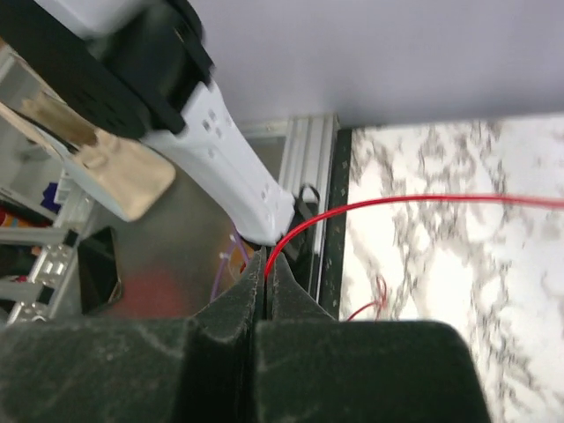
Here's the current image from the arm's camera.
The distance between the lens and the point at (343, 177) is 597mm.
From the lens, the point at (236, 102) is about 673mm away.
From the viewpoint of this photo, the point at (12, 288) is 638mm away.
In camera coordinates, the point at (451, 390) has a depth of 30mm.
